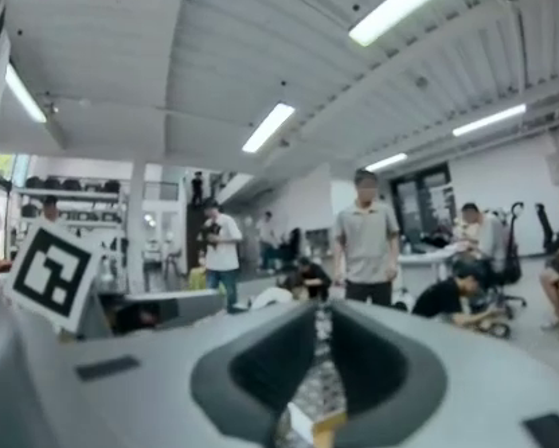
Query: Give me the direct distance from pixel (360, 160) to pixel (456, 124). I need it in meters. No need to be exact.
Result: Roughly 2.18 m
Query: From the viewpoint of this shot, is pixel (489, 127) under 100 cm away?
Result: No
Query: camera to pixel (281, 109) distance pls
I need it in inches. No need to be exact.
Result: Roughly 78 in
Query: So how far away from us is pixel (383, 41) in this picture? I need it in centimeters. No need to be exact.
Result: Roughly 131 cm
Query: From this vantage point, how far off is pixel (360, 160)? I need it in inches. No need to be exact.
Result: Roughly 165 in
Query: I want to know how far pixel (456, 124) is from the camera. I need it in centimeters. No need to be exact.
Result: Roughly 233 cm
